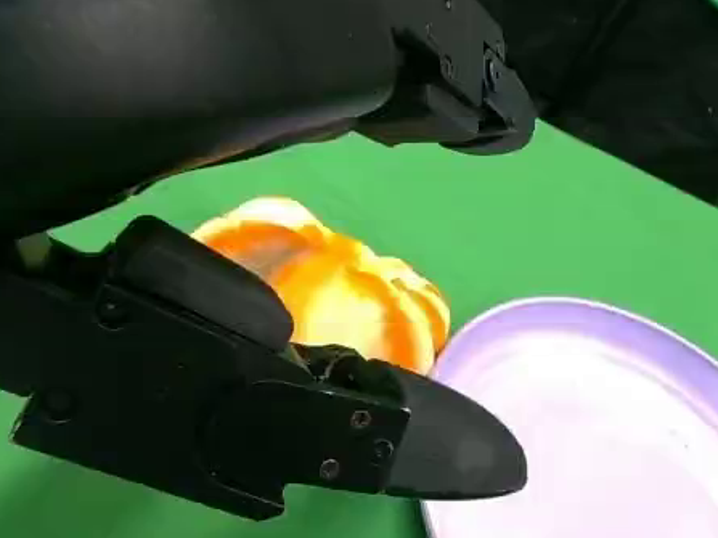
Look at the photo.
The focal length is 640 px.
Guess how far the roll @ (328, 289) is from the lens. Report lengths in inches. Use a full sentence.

From where the picture was taken, the roll @ (328, 289) is about 9 in away.

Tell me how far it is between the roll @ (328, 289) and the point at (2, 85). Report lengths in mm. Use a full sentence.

The Euclidean distance from the roll @ (328, 289) to the point at (2, 85) measures 175 mm.

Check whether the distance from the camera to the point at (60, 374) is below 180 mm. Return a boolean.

True

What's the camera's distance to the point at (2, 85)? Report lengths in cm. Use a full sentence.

Measured from the camera, the point at (2, 85) is 6 cm away.

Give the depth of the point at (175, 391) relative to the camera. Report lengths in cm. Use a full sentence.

The range from the camera to the point at (175, 391) is 9 cm.

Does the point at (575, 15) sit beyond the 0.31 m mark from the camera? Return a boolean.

True

